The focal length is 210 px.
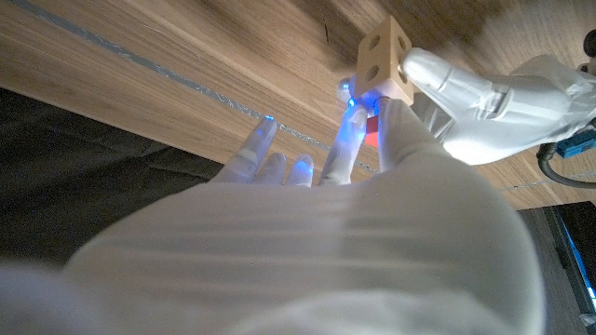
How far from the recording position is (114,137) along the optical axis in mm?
471

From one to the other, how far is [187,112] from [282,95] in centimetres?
20.2

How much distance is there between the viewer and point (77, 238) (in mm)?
403

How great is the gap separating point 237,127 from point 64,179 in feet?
1.169

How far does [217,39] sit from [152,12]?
0.245 feet

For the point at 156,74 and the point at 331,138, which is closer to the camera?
the point at 156,74

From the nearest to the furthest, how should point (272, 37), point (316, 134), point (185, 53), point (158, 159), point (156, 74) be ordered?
point (272, 37), point (185, 53), point (156, 74), point (316, 134), point (158, 159)

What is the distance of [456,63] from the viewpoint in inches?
10.68

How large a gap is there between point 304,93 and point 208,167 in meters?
0.366

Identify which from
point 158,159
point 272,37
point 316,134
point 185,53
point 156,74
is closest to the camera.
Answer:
point 272,37

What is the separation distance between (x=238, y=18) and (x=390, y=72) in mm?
207

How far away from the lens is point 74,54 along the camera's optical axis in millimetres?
311

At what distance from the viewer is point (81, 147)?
1.444 ft

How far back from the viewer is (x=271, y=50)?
0.914 ft

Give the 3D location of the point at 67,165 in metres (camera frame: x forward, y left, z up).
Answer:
(0.421, 0.479, 0.018)

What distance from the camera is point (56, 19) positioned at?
267 mm

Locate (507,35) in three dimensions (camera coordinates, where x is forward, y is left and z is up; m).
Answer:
(0.238, -0.235, 0.148)

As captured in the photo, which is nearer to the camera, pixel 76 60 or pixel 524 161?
pixel 76 60

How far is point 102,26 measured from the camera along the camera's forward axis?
27.0 cm

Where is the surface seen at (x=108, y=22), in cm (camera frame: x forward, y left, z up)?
(26.5, 24.8, 18.0)

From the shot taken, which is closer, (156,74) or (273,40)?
(273,40)

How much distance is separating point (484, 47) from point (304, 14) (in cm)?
22.0

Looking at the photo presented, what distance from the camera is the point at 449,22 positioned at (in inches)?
9.11
